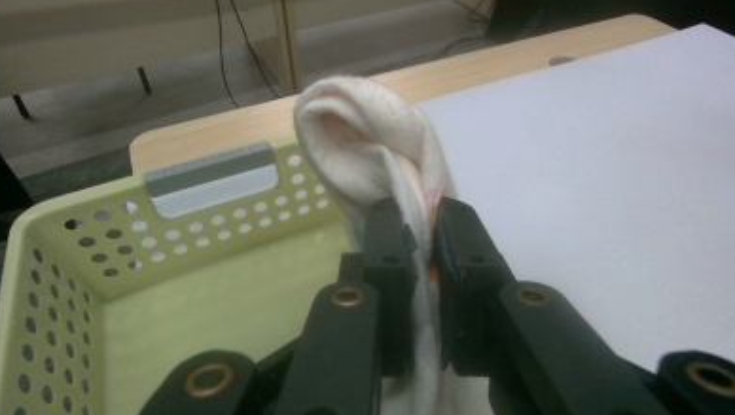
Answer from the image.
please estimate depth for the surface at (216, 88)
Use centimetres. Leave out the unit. 157.6
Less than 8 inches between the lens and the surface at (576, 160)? Nope.
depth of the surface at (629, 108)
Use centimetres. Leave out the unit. 44.9
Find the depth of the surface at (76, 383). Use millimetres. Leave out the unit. 218
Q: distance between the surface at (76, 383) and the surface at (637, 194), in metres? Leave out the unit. 0.432
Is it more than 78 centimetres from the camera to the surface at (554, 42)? Nope.
